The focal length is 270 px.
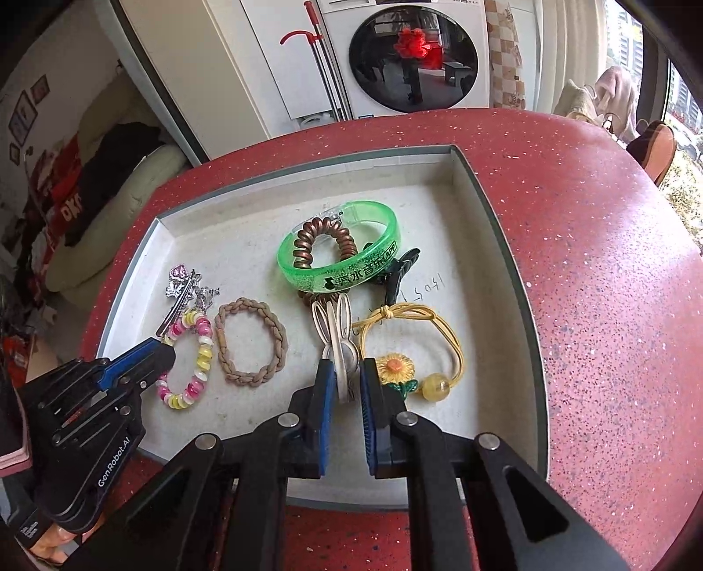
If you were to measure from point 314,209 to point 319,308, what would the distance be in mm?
96

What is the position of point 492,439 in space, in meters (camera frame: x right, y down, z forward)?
(0.043, 0.040, 0.062)

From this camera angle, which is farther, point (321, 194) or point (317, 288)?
point (321, 194)

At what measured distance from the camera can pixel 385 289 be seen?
0.500ft

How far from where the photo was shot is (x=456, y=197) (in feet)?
0.581

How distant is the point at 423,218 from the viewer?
0.176 metres

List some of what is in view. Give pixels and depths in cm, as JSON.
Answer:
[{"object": "white rabbit-ear hair clip", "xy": [336, 334], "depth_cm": 14.3}]

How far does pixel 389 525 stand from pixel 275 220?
8.87 inches

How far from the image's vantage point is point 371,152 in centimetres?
17.7

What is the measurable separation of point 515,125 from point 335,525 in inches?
15.87

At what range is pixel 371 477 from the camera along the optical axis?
108 millimetres

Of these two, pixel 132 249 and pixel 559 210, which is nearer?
pixel 559 210

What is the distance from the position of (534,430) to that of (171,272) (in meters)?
0.262

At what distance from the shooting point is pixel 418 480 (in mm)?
51

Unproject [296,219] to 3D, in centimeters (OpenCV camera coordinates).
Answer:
(-3.8, -6.4, 20.7)

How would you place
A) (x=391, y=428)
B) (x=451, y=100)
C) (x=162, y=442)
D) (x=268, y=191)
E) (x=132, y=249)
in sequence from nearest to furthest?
(x=391, y=428) < (x=162, y=442) < (x=268, y=191) < (x=132, y=249) < (x=451, y=100)

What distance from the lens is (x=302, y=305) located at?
163mm

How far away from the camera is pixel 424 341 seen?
134 mm
